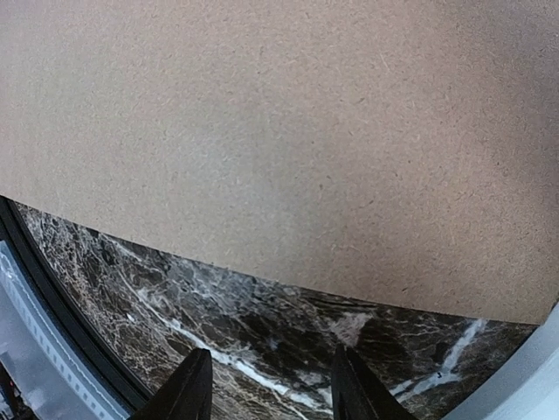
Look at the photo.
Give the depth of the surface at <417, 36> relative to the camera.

The distance from the camera to the surface at <417, 36> is 65 mm.

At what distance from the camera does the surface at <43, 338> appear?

Looking through the camera, the surface at <43, 338> is about 195 mm away.

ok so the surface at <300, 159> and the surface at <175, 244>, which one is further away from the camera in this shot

Of the surface at <300, 159> and the surface at <175, 244>, the one sitting further away is the surface at <175, 244>.

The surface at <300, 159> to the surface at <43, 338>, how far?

The 3D distance between the surface at <300, 159> and the surface at <43, 338> comes to 269 mm.

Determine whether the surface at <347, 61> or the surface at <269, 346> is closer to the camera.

Between the surface at <347, 61> and the surface at <269, 346>, the lens is nearest to the surface at <347, 61>.

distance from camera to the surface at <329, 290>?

Along the camera's viewing axis, the surface at <329, 290> is 90 mm out.

